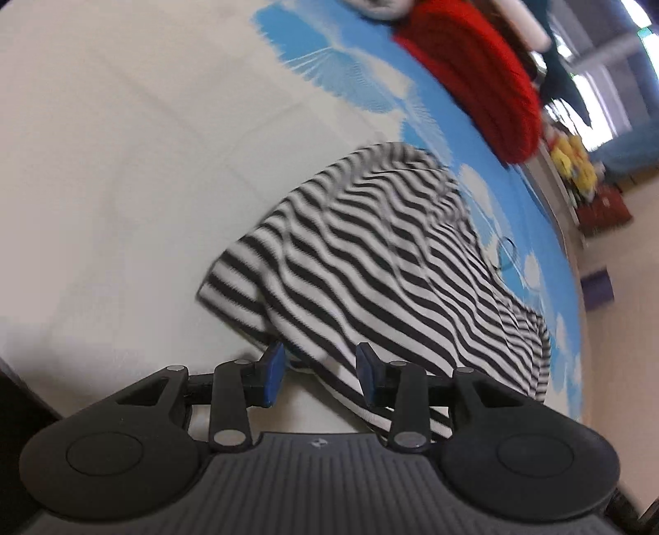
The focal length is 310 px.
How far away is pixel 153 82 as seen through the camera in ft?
0.669

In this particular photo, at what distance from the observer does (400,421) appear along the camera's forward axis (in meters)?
0.066

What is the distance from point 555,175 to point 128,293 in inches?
68.78

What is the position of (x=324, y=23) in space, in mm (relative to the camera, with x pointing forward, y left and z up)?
(431, -2, 471)

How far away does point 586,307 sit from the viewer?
49.53 inches

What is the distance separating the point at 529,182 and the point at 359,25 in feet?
3.123

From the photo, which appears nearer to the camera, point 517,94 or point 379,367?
point 379,367

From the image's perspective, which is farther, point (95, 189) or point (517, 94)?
point (517, 94)

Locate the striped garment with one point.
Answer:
[382, 263]

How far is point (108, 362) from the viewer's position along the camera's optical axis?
0.466ft

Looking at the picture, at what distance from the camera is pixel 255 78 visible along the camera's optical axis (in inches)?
10.92

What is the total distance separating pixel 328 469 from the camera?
5.1cm

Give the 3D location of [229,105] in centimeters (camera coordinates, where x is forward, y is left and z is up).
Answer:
(24.7, 8.8, 15.9)

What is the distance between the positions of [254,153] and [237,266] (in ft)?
0.372

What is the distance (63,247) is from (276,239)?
0.476ft

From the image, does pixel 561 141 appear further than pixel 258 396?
Yes

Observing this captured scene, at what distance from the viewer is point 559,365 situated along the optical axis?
671 millimetres

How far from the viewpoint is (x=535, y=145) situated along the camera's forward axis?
2.411 feet
